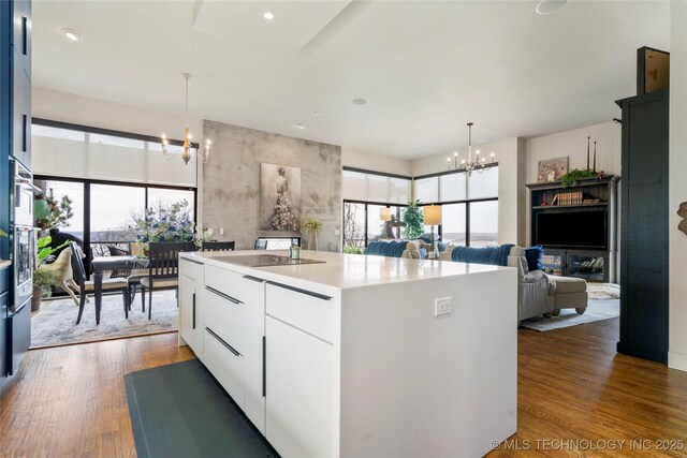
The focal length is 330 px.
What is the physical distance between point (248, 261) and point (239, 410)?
2.93 feet

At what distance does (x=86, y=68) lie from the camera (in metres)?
4.24

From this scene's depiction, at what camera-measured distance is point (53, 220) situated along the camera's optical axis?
504cm

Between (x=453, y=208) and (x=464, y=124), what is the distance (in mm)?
2839

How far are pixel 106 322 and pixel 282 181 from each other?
4.24m

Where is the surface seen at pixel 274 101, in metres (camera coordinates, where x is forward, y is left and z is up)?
(5.31, 1.12, 2.07)

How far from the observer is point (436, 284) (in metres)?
1.33

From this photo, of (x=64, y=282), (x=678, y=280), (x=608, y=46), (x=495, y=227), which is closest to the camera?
(x=678, y=280)

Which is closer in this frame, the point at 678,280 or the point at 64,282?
the point at 678,280

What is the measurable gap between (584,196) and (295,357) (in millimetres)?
7320

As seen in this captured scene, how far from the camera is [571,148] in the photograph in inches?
268

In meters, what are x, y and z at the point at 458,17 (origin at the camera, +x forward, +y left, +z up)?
(3.15, -1.11, 2.03)

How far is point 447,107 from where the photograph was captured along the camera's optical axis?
551 cm

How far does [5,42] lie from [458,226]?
27.8ft

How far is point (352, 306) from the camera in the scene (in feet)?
3.54

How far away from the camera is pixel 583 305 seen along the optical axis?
4277 mm

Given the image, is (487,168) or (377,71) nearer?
(377,71)

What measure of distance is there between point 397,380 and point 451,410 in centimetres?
39

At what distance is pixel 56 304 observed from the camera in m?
4.73

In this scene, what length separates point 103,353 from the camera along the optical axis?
289cm

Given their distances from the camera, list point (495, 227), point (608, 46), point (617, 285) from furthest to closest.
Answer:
1. point (495, 227)
2. point (617, 285)
3. point (608, 46)

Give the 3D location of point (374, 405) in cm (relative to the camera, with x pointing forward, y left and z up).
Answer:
(115, -11, -62)

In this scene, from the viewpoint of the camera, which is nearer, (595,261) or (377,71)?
(377,71)
